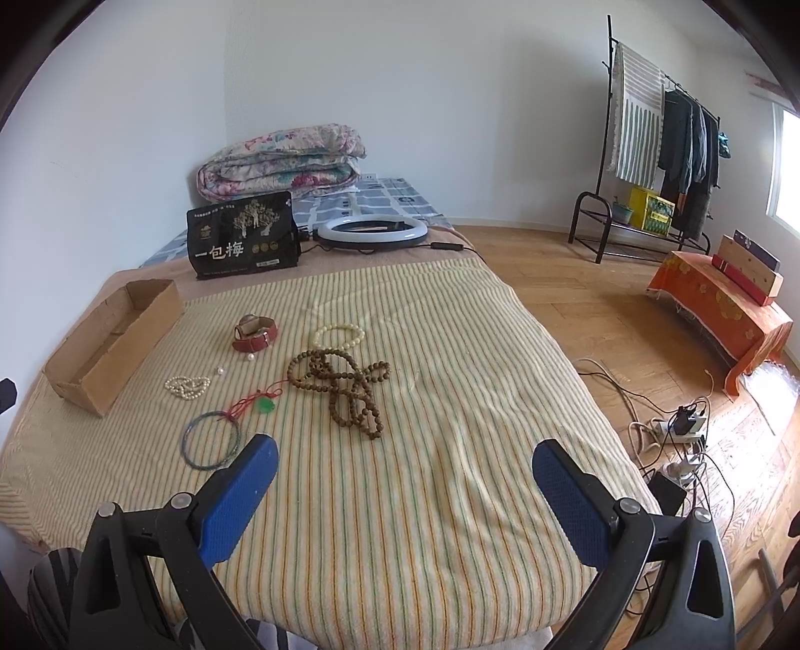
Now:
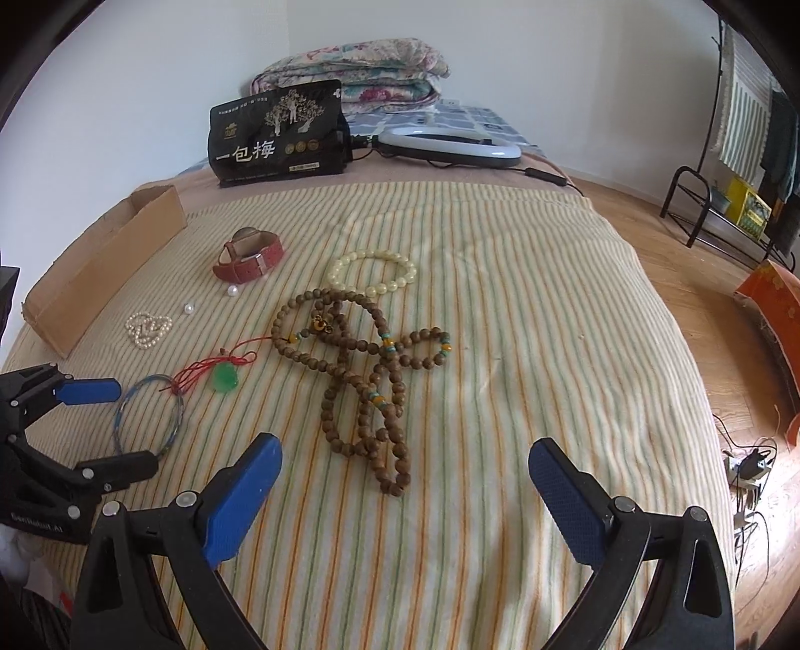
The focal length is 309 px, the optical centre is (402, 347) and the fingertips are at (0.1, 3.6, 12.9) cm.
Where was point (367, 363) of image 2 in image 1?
[348, 383]
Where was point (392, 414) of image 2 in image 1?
[369, 401]
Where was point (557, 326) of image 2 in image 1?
[451, 349]
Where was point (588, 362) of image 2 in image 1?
[473, 364]
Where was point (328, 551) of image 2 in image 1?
[349, 472]
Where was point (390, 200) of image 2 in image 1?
[338, 287]
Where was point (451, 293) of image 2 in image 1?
[386, 343]
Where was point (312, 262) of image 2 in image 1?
[299, 335]
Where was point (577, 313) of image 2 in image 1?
[464, 339]
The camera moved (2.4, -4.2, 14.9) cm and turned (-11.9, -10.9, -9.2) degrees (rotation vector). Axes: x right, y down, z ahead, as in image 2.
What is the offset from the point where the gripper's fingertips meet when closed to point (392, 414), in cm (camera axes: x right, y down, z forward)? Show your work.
Same point in image 1: (369, 401)
Lens distortion: small
With the camera's turn undone = (369, 401) rotated by (11.9, 10.9, 9.2) degrees = (425, 335)
Parallax in y = 335 − 414 = -79 px
Pixels from centre = 335 − 347 = -12 px
Depth = (focal length × move down − pixels from centre × move ahead) ÷ parallax = (309 × (-4.2) − (-12) × 14.9) ÷ (-79) = (-1297.8 − (-178.8)) ÷ (-79) = -1119 ÷ (-79) = 14.2 cm
Right of the camera = (x − centre x) × depth ÷ focal length = (392 − 402) × 14.2 ÷ 309 = -0.5 cm
Down from the camera = (y − centre y) × depth ÷ focal length = (414 − 347) × 14.2 ÷ 309 = 3.1 cm
Offset = (right, down, depth) − fingertips = (-0.5, 3.1, 14.2) − (0.1, 3.6, 12.9) = (-0.6, -0.5, 1.3) cm
Between the fingers? maybe
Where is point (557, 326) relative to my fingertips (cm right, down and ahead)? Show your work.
Same point in image 1: (451, 349)
Lens distortion: too large to triangulate
Depth ≈ 19.4 cm
Right of the camera ≈ 10.7 cm
Down from the camera ≈ -1.5 cm
Offset = (right, down, depth) − fingertips = (10.7, -1.5, 19.4) − (0.1, 3.6, 12.9) = (10.6, -5.1, 6.5) cm
Between the fingers? no
